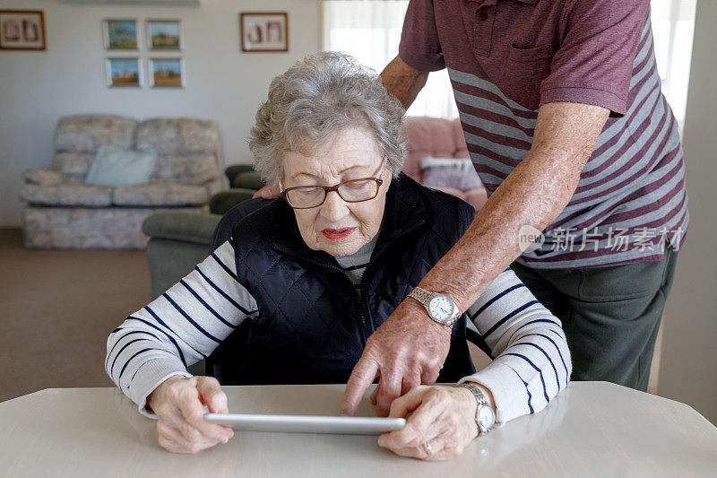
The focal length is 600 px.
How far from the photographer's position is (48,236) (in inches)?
221

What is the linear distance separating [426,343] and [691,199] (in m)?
1.51

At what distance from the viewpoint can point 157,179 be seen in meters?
6.15

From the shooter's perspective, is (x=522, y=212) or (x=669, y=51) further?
(x=669, y=51)

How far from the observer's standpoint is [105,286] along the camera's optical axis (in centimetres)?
447

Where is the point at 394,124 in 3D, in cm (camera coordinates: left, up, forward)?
(-7, 23, 120)

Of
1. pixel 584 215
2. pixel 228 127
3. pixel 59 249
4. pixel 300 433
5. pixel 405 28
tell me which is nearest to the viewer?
pixel 300 433

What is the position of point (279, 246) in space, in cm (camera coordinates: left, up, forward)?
(16, -1, 121)

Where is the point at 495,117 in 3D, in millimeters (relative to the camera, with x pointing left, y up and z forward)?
(-314, 278, 1376)

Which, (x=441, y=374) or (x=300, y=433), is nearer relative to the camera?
(x=300, y=433)

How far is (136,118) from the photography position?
661 centimetres

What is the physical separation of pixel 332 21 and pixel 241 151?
1.73m

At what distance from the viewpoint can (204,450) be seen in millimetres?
822

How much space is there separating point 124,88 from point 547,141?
642cm

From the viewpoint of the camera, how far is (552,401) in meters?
0.95

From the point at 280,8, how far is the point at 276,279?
584 centimetres

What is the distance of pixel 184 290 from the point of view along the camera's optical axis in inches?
46.7

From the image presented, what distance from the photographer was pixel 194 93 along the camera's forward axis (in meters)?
6.58

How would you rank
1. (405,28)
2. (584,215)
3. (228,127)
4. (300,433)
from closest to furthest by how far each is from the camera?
1. (300,433)
2. (584,215)
3. (405,28)
4. (228,127)

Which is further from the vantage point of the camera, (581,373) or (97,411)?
(581,373)

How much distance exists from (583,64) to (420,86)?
0.69 metres

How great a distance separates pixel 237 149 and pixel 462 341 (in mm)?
5820

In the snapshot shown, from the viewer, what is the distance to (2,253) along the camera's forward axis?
5.46 metres
